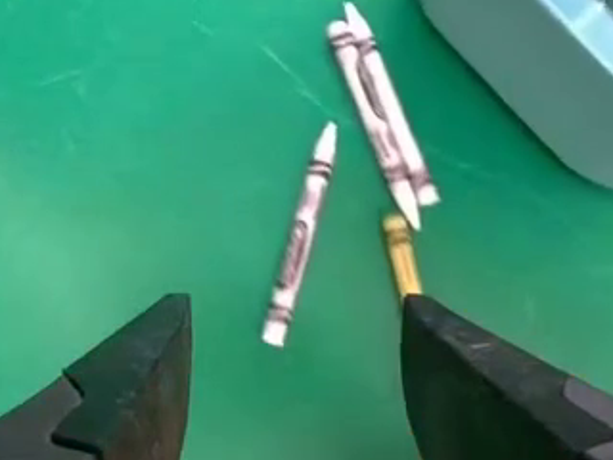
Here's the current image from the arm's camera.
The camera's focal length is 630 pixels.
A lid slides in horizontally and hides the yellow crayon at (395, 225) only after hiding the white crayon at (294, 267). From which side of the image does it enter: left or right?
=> left
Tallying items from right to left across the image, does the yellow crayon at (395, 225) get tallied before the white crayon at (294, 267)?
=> yes
